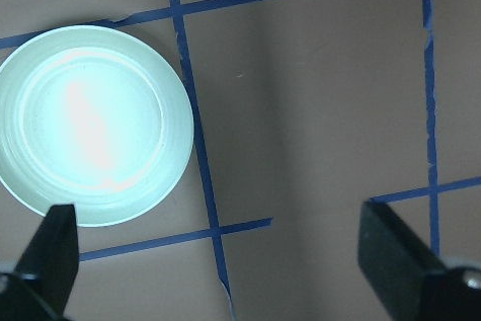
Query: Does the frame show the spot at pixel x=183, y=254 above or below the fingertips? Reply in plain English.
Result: The spot at pixel x=183, y=254 appears below the fingertips in the frame.
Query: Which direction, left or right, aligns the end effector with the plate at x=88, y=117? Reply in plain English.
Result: That's left.
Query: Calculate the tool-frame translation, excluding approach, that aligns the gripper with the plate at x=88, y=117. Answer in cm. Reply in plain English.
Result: Move 11.0 cm to the left and 4.0 cm down.
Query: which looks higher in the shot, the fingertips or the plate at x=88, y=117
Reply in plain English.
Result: In the shot, the plate at x=88, y=117 appears higher than the fingertips.
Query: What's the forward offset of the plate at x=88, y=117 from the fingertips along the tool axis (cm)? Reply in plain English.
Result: Still 29.7 cm.
